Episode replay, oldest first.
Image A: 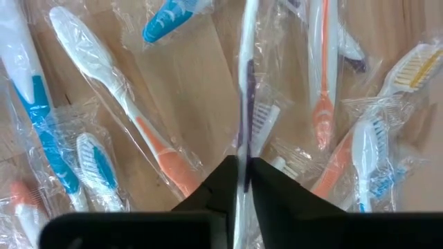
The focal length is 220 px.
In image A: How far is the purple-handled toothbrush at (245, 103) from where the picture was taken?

about 4.7 inches

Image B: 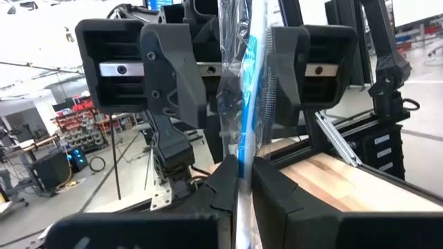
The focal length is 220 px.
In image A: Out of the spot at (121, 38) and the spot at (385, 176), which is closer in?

the spot at (121, 38)

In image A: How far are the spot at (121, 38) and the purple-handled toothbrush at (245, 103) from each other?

about 2.6 inches

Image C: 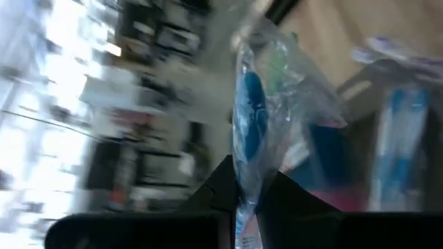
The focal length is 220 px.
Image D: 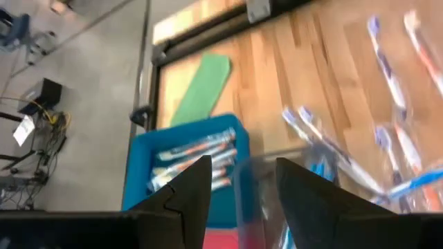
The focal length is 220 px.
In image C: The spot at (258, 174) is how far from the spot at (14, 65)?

about 180.0 inches

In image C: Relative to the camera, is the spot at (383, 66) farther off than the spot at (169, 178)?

nope

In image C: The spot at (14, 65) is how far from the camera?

about 129.9 inches

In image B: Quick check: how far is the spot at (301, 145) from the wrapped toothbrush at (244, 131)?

about 21.6 inches

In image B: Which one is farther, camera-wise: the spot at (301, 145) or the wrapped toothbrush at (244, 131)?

the spot at (301, 145)

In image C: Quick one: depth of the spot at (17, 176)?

about 125.3 inches

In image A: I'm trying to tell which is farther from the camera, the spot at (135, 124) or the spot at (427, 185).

the spot at (427, 185)

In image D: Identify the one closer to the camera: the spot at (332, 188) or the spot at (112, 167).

the spot at (332, 188)

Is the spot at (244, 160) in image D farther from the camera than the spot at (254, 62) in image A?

yep

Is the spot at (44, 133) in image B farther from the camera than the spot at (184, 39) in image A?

yep

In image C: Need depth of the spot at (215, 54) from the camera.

about 138.4 inches

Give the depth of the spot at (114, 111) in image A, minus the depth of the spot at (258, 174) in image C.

1.0 inches

